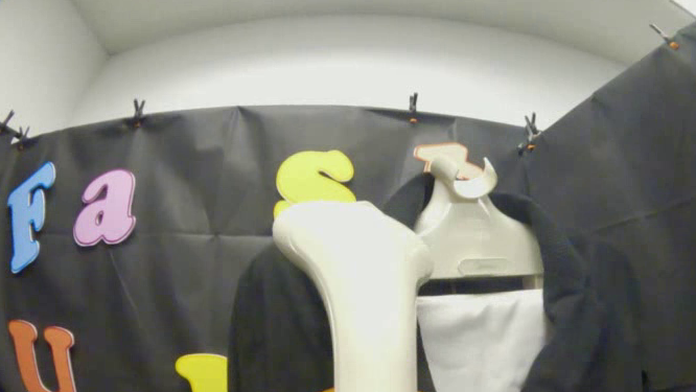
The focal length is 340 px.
Does the steamer at <368, 379> sit beyond the 7.6 in mark from the camera?
No

I want to know how far the spot at <449, 27> is from the camera. In inches, please.
52 in

What's the spatial distance between the spot at <263, 140> and the steamer at <368, 379> in inches?
31 in

